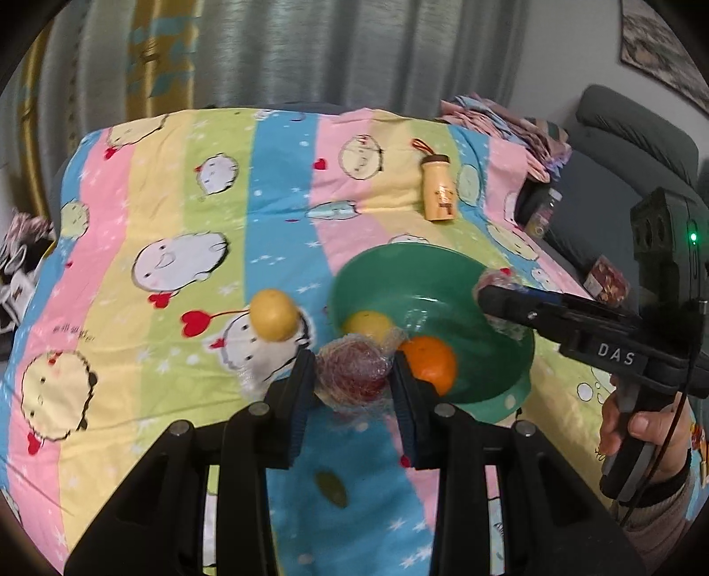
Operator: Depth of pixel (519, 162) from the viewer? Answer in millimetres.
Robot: ~580 mm
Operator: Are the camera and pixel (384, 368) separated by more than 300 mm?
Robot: no
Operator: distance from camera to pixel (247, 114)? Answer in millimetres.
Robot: ~415 mm
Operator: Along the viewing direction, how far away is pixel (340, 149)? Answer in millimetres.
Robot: ~473 mm
